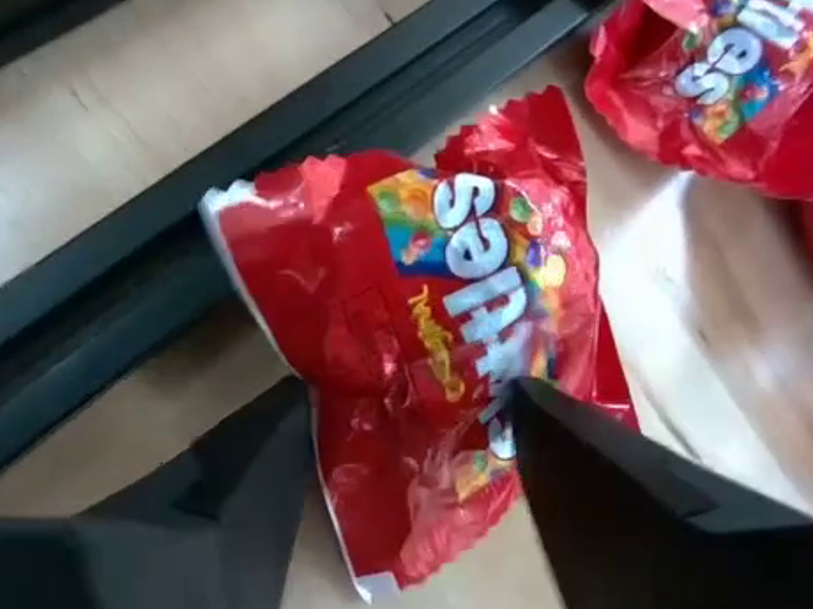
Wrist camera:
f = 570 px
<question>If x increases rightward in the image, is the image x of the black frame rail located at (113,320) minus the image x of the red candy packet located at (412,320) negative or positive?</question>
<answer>negative</answer>
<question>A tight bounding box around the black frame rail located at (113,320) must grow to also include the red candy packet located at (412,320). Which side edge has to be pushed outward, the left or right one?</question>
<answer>right</answer>
